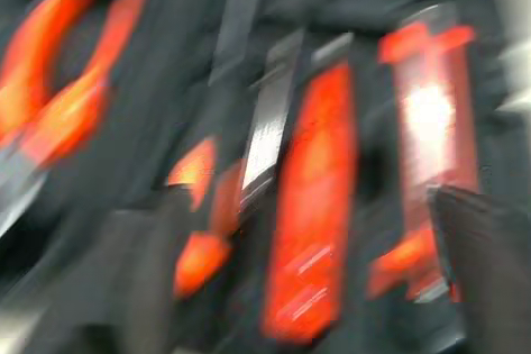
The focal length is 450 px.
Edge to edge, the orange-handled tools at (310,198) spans 2.5 centimetres.
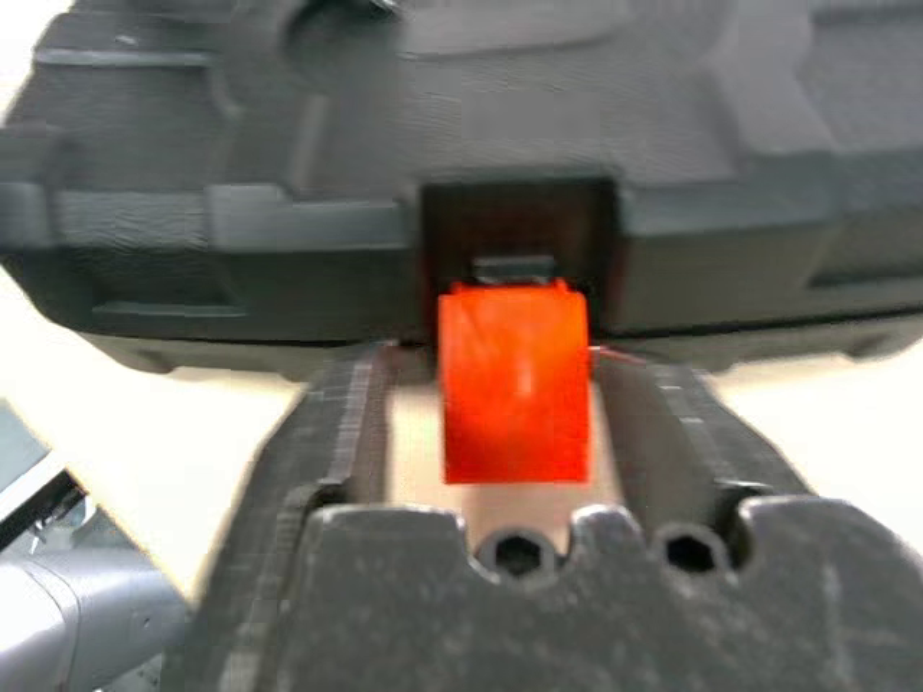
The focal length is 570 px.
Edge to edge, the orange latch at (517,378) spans 2.7 centimetres.
